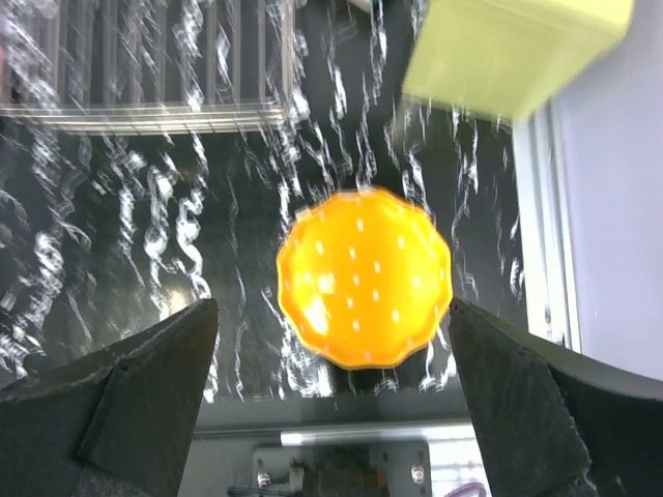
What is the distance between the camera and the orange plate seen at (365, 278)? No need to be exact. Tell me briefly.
The orange plate seen at (365, 278) sits about 465 millimeters away.
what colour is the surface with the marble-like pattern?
black with white veins
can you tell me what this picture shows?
a gripper's two dark fingers are over a black and white marbled surface with a scalloped round orange item on it, a wire rack at the top left and a pale yellow-green boxy object at the top right.
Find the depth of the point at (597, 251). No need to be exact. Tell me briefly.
That's 463 millimeters.
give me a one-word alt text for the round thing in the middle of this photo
plate
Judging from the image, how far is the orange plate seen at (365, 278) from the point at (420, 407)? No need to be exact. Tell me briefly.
It's about 163 millimeters.
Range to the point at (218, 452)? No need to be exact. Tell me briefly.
Its depth is about 462 millimeters.
